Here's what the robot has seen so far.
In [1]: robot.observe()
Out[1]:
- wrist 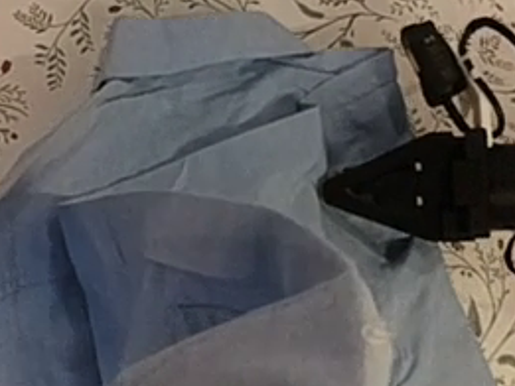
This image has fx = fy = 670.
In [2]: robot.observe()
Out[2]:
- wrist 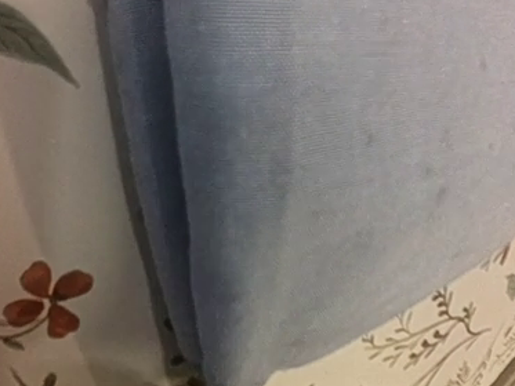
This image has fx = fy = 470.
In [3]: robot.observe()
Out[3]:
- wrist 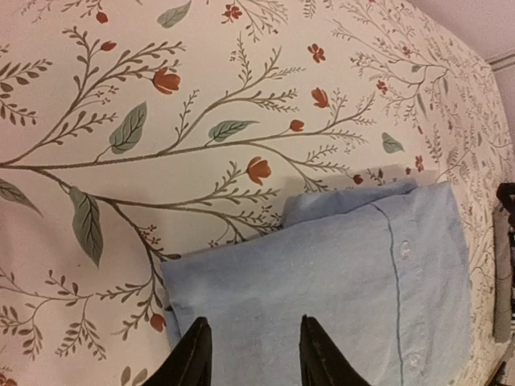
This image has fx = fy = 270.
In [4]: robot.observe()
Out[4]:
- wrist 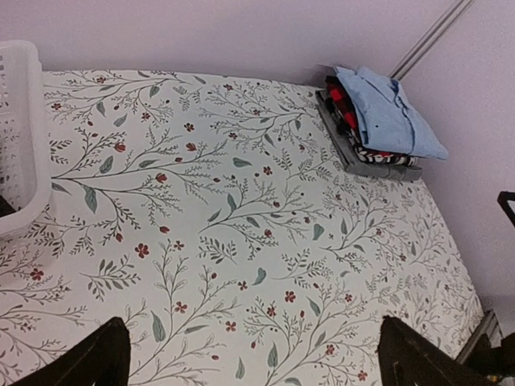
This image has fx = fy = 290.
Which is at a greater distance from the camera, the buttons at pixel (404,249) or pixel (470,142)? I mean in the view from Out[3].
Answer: pixel (470,142)
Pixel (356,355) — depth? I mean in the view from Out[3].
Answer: 5.3 inches
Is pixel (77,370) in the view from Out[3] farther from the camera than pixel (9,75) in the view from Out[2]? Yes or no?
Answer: yes
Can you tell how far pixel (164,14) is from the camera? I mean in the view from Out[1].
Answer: 17.6 inches
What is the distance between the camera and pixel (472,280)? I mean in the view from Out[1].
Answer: 18.9 inches
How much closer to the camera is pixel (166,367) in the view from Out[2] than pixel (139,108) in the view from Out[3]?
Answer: 1.7 inches
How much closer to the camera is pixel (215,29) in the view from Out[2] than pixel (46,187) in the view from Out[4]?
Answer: 5.5 inches
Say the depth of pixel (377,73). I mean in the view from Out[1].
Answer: 19.0 inches
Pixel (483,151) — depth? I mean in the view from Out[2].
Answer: 5.2 inches
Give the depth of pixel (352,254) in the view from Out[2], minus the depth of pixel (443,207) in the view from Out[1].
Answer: -11.0 inches
